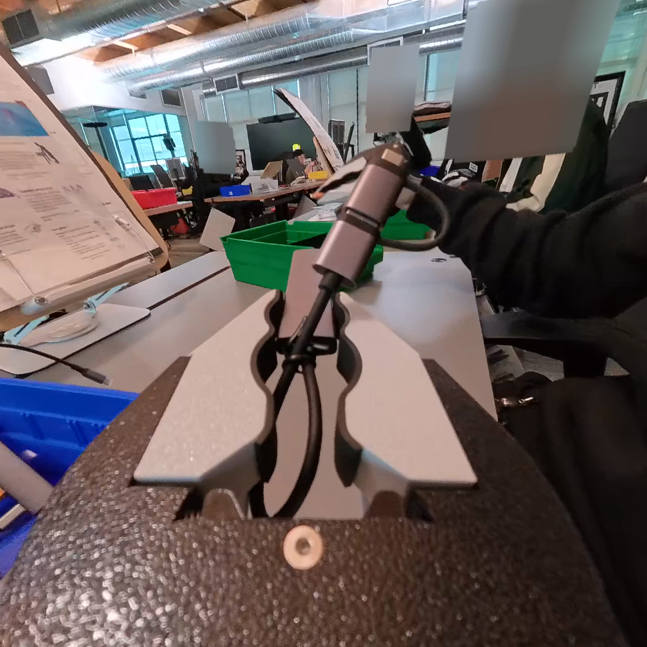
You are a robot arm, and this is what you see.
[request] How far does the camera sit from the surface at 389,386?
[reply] 3.4 inches
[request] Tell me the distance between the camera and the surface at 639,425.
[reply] 10.3 inches
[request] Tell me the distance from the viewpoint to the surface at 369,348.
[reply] 4.0 inches
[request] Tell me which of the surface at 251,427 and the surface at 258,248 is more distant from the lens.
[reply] the surface at 258,248
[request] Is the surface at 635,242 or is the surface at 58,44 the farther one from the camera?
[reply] the surface at 58,44
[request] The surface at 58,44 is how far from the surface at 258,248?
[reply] 231.3 inches
